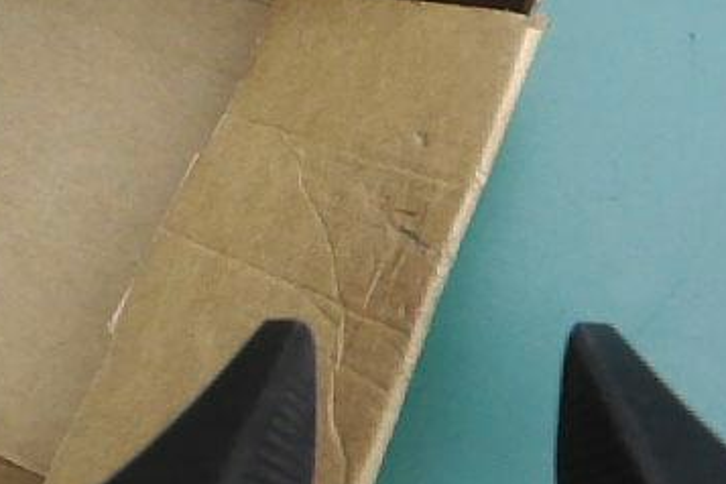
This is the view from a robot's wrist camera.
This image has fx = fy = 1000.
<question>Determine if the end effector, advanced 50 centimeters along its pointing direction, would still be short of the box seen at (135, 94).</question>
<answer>No.</answer>
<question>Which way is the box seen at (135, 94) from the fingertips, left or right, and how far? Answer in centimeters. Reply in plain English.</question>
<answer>Lining my fingers up with the box seen at (135, 94) takes a sideways move of 10.6 centimeters to the left.</answer>
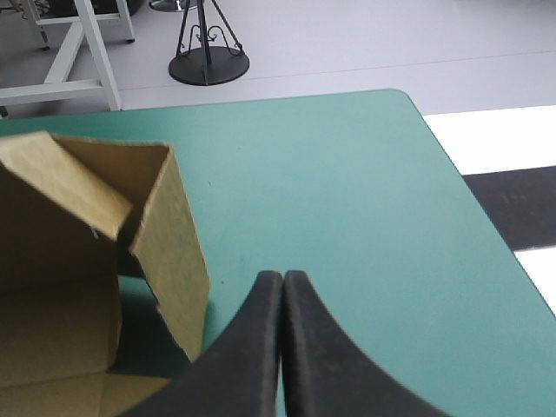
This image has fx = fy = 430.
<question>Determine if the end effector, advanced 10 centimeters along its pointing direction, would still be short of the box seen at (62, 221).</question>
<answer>Yes.</answer>
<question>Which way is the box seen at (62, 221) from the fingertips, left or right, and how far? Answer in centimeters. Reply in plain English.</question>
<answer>Lining my fingers up with the box seen at (62, 221) takes a sideways move of 19.4 centimeters to the left.</answer>
